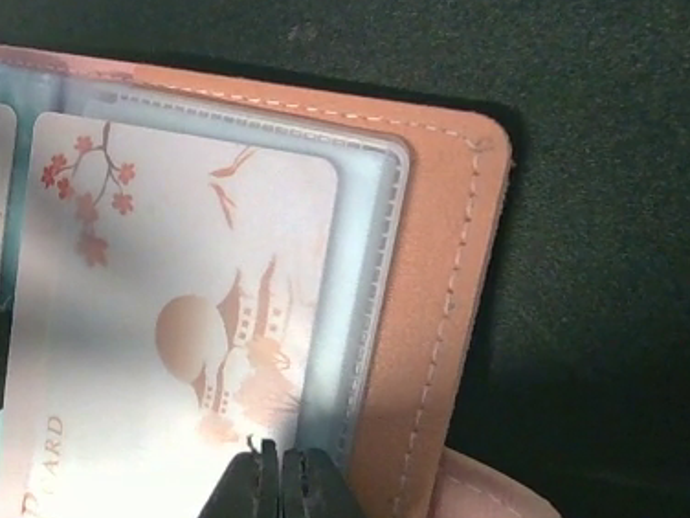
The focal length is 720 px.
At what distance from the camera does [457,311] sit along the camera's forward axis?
0.287 feet

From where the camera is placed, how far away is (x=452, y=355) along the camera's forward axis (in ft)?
0.289

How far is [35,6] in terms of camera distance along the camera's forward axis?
124mm

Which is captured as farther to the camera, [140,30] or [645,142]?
[140,30]

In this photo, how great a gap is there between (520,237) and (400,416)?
0.086ft

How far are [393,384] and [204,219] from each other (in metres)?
0.034

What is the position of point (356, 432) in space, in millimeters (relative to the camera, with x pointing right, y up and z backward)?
(1, -22, -93)

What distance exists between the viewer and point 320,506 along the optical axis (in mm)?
75

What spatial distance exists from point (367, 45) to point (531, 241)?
33 millimetres

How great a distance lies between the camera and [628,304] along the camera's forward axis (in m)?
0.083

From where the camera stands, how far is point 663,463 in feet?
0.271

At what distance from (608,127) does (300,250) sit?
39mm

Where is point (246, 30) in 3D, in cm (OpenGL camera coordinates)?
(-1.4, 3.3, -10.3)

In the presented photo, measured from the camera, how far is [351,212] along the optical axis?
9.0 cm

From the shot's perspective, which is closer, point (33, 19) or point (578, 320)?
point (578, 320)

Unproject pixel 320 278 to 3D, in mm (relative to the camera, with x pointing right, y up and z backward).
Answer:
(-3, -2, -93)

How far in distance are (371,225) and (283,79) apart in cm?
2.7

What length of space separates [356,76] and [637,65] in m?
0.034

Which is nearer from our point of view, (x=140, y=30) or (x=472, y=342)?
(x=472, y=342)

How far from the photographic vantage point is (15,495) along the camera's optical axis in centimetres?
11.7

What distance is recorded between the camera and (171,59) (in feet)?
0.361
